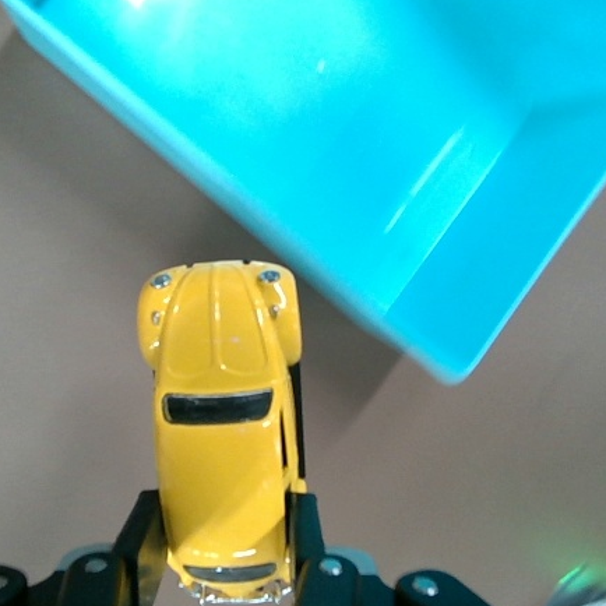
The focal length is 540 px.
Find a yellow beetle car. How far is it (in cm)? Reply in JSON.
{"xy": [221, 340], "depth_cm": 14.7}
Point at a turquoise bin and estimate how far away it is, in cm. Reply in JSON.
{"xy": [412, 143], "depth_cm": 39.8}
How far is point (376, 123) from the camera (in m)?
0.385
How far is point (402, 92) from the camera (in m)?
0.387
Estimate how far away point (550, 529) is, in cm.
53.3
